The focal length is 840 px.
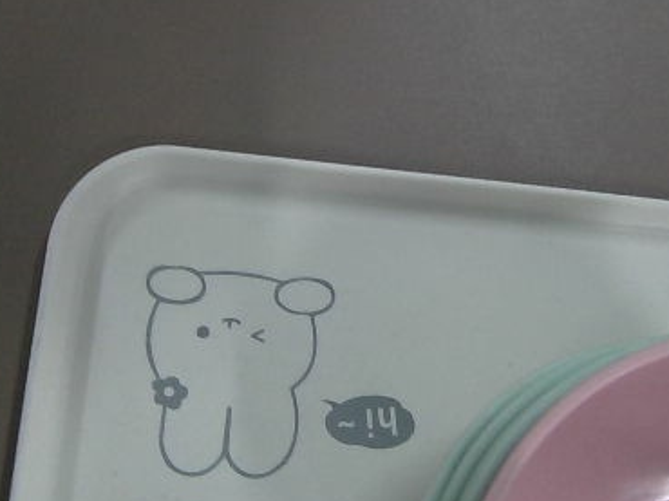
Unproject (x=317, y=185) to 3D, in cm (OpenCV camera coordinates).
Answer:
(-0.6, -2.2, 27.8)

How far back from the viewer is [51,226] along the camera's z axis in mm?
269

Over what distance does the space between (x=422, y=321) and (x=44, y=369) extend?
11.9 centimetres

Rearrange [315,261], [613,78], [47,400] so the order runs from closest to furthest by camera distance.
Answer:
1. [47,400]
2. [315,261]
3. [613,78]

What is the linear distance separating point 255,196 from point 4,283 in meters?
0.083

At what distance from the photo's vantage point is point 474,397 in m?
0.275

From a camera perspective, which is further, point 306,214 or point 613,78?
point 613,78

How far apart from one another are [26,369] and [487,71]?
0.603 ft

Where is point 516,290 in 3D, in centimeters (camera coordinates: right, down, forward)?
(6.1, 1.3, 28.3)

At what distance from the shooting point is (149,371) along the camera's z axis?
0.264m

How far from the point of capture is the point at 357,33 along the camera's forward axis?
0.968ft

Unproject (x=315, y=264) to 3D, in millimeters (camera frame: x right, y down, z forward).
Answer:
(-6, 5, 276)

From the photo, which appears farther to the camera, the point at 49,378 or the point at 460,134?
the point at 460,134

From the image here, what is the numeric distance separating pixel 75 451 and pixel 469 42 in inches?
7.48

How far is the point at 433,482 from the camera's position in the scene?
0.268 meters

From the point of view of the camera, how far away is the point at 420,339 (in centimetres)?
27.6

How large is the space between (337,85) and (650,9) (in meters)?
0.125

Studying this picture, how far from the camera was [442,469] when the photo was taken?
0.268 metres

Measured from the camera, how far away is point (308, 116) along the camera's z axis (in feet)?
0.941

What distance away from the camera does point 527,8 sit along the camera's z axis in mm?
305

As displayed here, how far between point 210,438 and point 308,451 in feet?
0.100

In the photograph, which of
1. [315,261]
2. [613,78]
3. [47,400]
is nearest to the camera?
[47,400]
